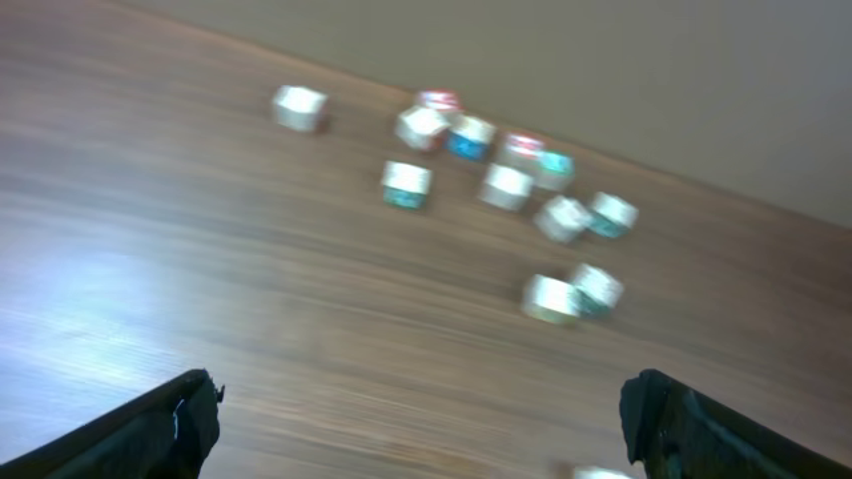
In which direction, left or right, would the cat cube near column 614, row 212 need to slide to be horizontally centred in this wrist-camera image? left
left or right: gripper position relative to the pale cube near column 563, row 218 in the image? left
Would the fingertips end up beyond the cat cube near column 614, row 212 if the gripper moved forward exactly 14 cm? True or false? false
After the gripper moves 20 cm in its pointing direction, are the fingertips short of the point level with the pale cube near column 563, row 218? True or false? true
